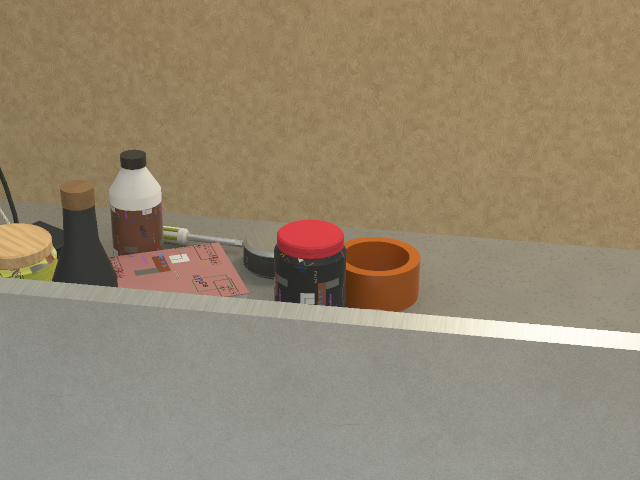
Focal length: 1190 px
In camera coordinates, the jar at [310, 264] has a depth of 1.24 metres.
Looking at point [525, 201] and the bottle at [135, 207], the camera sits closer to the bottle at [135, 207].
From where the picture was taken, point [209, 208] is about 1.86 metres away.
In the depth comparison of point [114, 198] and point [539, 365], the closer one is point [539, 365].
